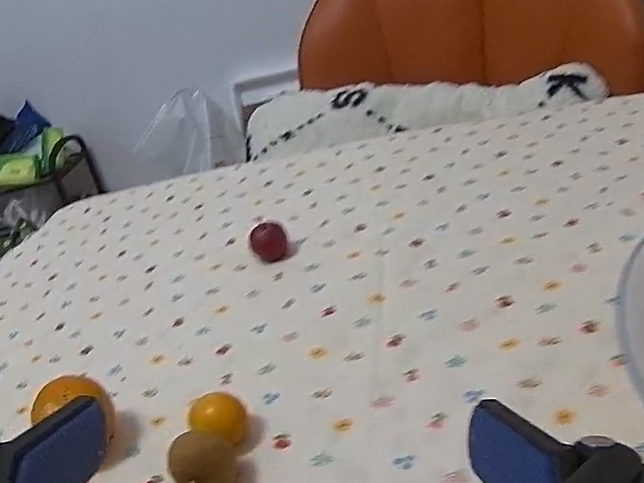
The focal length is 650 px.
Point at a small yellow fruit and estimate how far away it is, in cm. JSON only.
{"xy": [221, 415], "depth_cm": 25.2}
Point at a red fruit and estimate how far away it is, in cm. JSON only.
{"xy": [268, 239], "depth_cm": 38.2}
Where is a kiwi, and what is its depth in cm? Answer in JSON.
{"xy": [202, 462], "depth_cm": 22.8}
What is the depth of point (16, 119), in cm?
178.1
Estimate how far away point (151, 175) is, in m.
1.931
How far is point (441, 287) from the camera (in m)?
0.315
